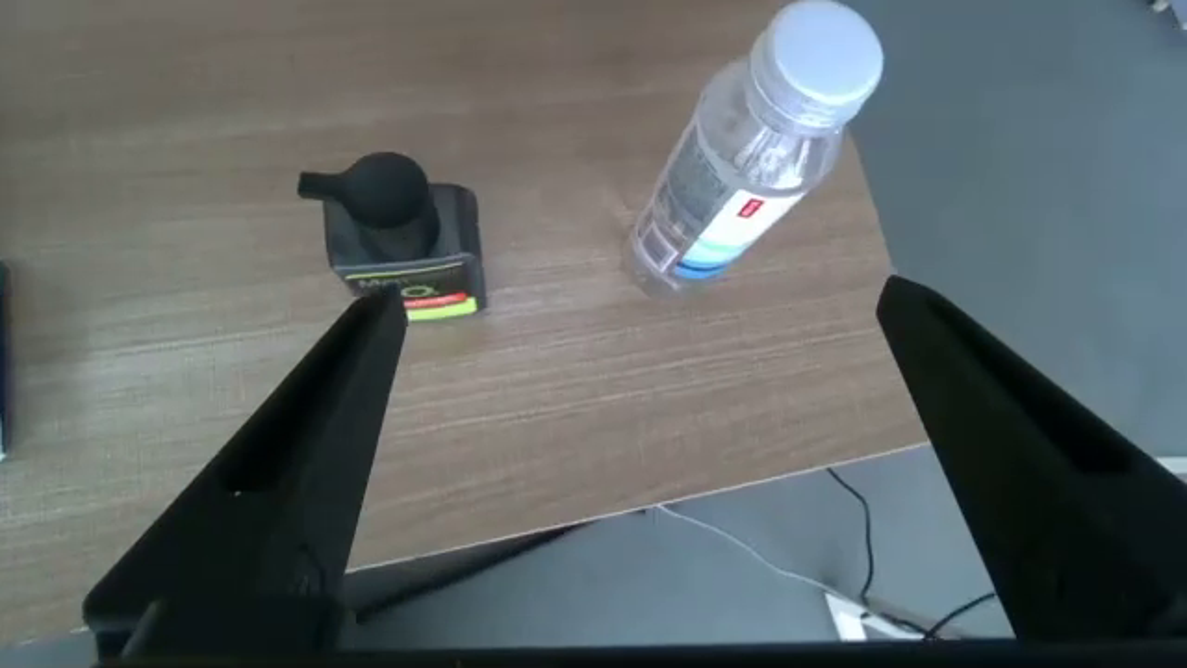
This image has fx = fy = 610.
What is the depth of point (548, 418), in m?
0.35
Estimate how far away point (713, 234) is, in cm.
26.3
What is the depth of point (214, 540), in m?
0.07
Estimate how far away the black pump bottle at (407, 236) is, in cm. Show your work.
Actual size ≈ 6.2 cm
Edges: (325, 245), (476, 229)
Apparent size = √((476 − 325)² + (245 − 229)²) = 152 px
Distance = focal length × actual size / apparent size = 610 × 6.2 / 152 = 24.9 cm
